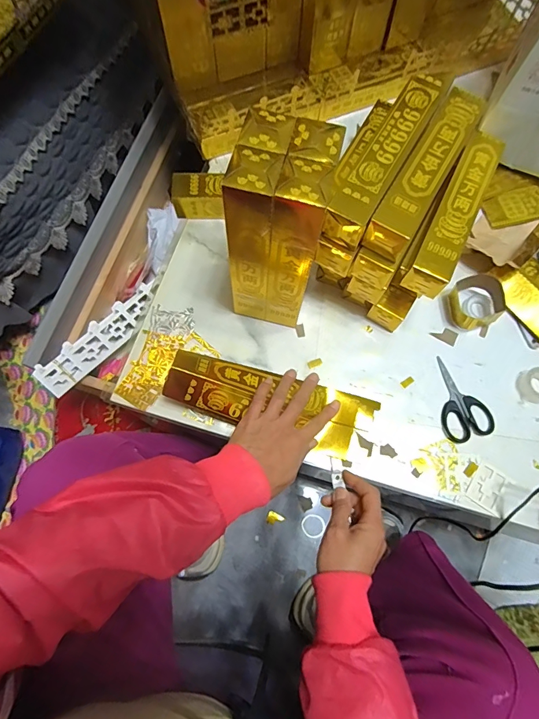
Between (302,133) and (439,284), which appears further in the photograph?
(439,284)

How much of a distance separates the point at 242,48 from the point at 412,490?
2.140 ft

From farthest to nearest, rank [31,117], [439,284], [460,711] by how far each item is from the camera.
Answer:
[31,117] > [439,284] > [460,711]

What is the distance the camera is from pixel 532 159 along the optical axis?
0.57 meters

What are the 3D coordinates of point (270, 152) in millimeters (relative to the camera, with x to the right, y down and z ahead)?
(1, -167, 327)

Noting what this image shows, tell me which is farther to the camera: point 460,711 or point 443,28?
point 443,28

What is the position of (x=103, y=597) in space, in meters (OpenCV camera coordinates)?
(-0.128, 0.185, 0.306)

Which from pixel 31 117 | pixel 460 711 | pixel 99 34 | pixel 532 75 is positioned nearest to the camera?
pixel 460 711

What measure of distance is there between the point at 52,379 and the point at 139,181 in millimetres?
375

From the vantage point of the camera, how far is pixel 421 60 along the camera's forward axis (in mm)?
612

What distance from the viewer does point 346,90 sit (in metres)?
0.60

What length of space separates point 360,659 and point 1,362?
0.95 meters

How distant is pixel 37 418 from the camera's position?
2.922ft

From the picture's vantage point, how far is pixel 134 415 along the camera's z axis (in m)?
0.80

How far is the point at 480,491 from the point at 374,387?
0.17 meters

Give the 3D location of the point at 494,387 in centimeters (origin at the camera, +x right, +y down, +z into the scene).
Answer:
(28.8, 3.7, 50.5)

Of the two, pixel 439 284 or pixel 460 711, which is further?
pixel 439 284

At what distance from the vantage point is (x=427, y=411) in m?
0.50

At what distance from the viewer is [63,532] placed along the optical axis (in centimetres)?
30.2

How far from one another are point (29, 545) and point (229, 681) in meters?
0.44

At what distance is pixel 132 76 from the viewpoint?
91.1 cm

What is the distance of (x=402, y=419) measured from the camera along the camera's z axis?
1.633 feet

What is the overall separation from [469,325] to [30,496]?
530mm
